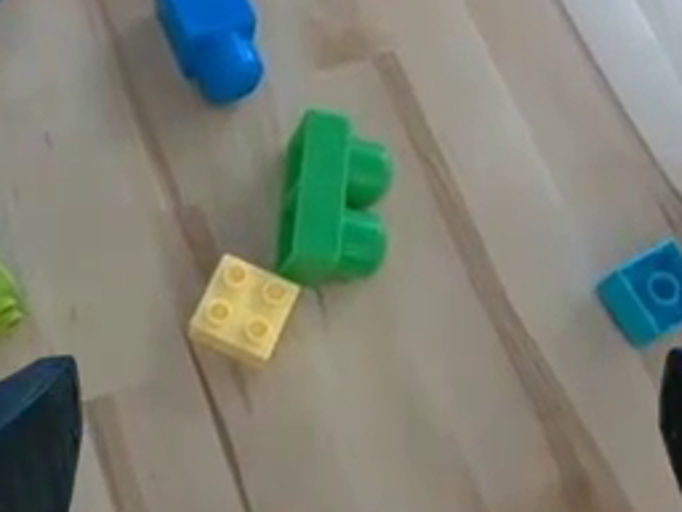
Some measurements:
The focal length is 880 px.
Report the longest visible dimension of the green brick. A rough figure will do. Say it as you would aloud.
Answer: sixty-six millimetres
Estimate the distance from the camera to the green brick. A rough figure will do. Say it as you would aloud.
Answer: three hundred thirty-four millimetres
